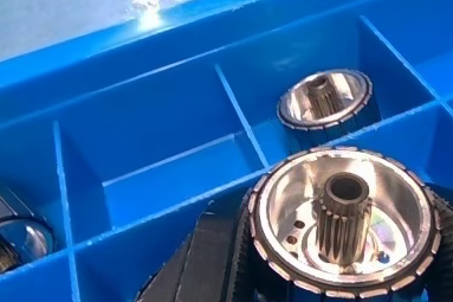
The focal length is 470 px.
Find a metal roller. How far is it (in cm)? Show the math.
Location: (342, 243)
Endpoints: (256, 260), (440, 234)
Span in pixels = √((440 - 256)² + (260 - 234)²) = 186 px
Physical span ≈ 3.2 cm
Distance from the camera = focal length × physical span / span in pixels = 470 × 3.2 / 186 = 8.1 cm
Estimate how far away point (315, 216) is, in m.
0.084
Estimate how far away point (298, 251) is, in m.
0.081
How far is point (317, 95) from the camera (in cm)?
15.8
